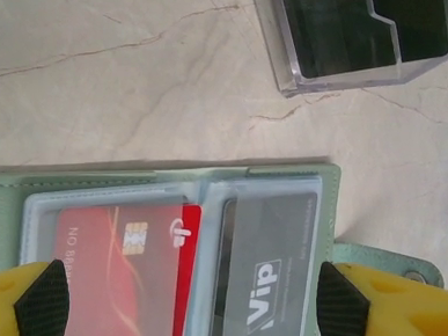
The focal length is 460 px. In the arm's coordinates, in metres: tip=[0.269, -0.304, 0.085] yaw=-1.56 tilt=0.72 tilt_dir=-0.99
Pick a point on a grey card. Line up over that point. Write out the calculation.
Grey card: pixel (277, 276)
Going straight down, the gripper lands at: (81, 216)
Error right in the image: about 0.086 m
Error up in the image: about -0.043 m
Image right, in the arm's axes = (cos(yaw), sin(yaw)) = (cos(-1.56), sin(-1.56)) = (0.011, -1.000)
Image up, in the arm's axes = (-sin(yaw), cos(yaw)) = (1.000, 0.011)
Move = error right * image right + error up * image up = 0.086 * (0.011, -1.000) + (-0.043) * (1.000, 0.011) = (-0.042, -0.086) m
Target = tip + move = (0.269, -0.304) + (-0.042, -0.086) = (0.227, -0.390) m
Length of the move = sqrt((-0.042)^2 + (-0.086)^2) = 0.096 m
Already lined up (within 0.02 m)? 0.096 >= 0.02, so no
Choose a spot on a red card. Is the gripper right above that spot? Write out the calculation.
Red card: pixel (120, 280)
Going straight down, the gripper lands at: (81, 216)
Error right in the image: about 0.014 m
Error up in the image: about -0.025 m
Image right, in the arm's axes = (cos(yaw), sin(yaw)) = (cos(-1.56), sin(-1.56)) = (0.011, -1.000)
Image up, in the arm's axes = (-sin(yaw), cos(yaw)) = (1.000, 0.011)
Move = error right * image right + error up * image up = 0.014 * (0.011, -1.000) + (-0.025) * (1.000, 0.011) = (-0.025, -0.014) m
Target = tip + move = (0.269, -0.304) + (-0.025, -0.014) = (0.244, -0.318) m
Length of the move = sqrt((-0.025)^2 + (-0.014)^2) = 0.029 m
Lined up (within 0.02 m)? 0.029 >= 0.02, so no
